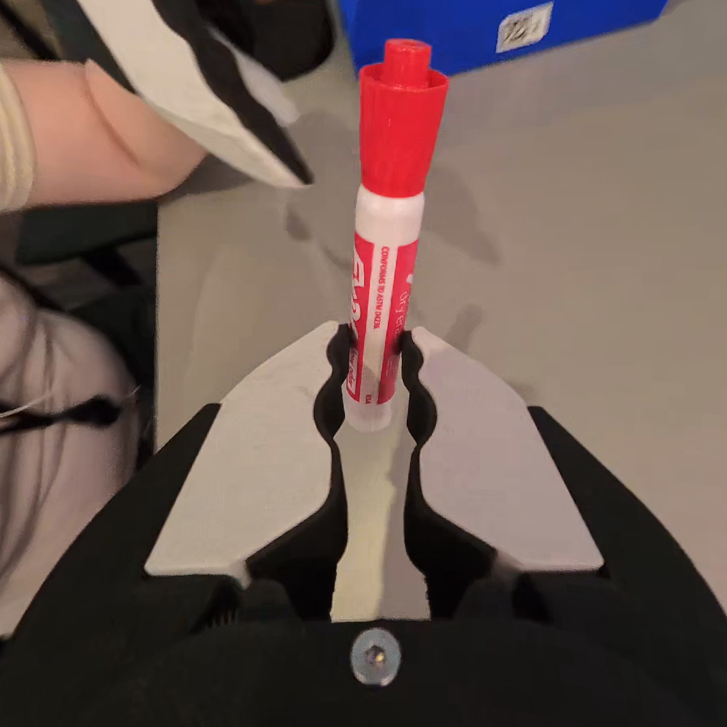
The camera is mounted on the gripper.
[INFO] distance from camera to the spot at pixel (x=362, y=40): 356 mm
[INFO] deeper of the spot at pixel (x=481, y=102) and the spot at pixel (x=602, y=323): the spot at pixel (x=481, y=102)
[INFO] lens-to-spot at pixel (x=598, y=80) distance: 377 mm
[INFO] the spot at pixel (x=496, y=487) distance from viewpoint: 75 mm
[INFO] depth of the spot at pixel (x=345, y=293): 367 mm
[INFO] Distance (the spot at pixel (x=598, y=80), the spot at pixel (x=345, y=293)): 300 mm
